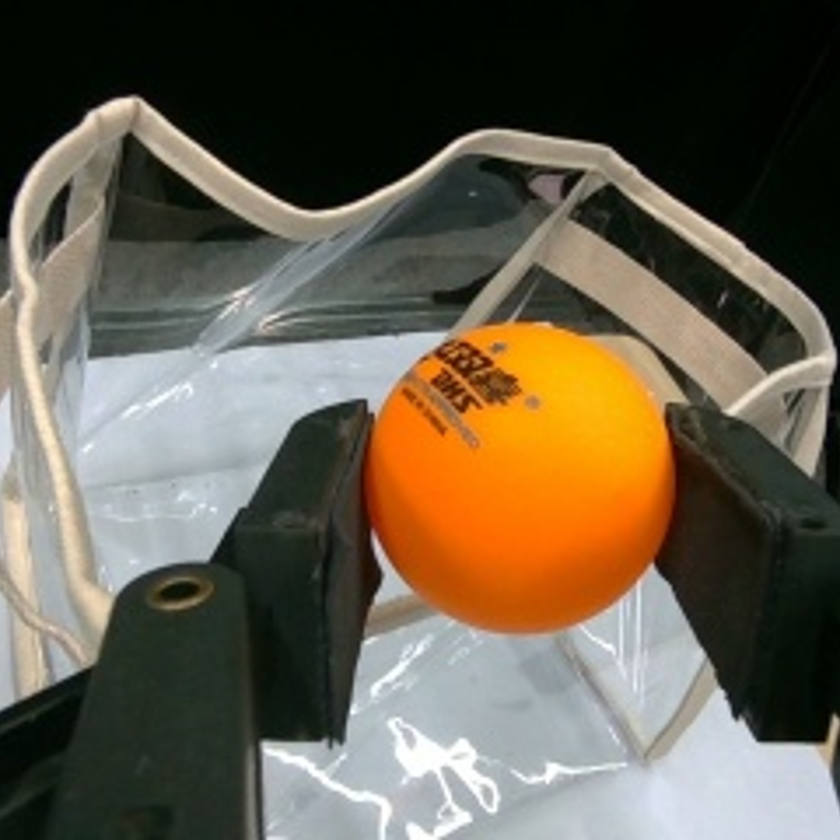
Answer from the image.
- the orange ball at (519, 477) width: 0.031 m.
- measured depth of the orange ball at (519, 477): 0.069 m.
